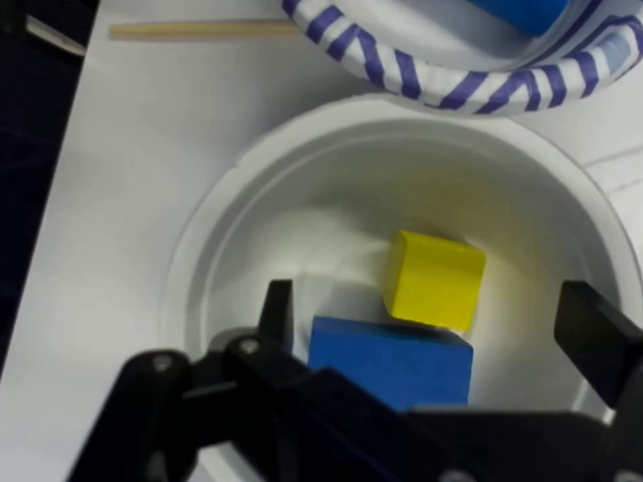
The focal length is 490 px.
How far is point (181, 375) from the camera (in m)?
0.10
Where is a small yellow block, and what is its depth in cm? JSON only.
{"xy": [436, 266], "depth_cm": 19.4}
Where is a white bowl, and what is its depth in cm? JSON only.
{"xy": [376, 166], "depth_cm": 18.6}
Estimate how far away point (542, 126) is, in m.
0.21
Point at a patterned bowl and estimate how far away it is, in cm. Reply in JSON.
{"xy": [430, 47], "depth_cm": 20.4}
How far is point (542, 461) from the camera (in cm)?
8.4
